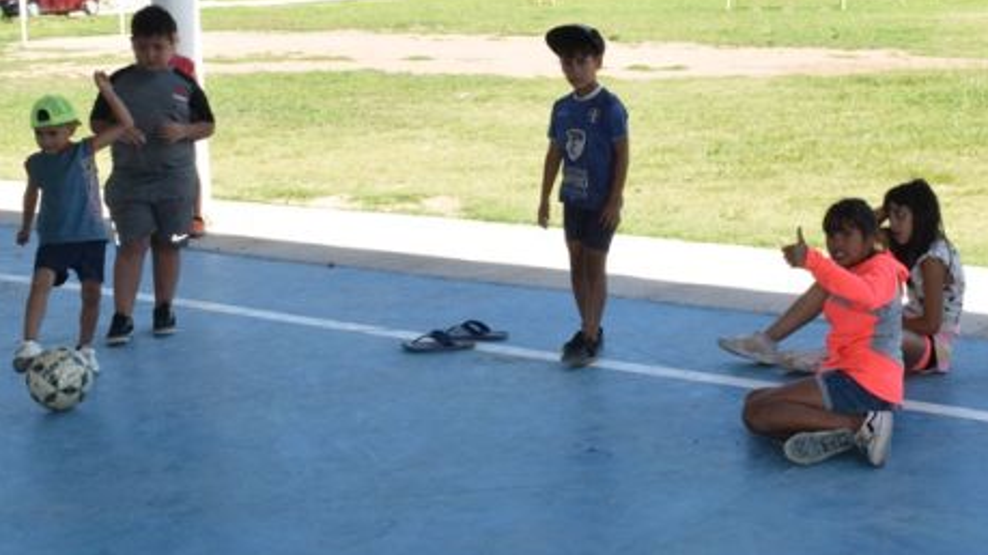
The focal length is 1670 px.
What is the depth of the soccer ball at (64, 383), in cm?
676.6
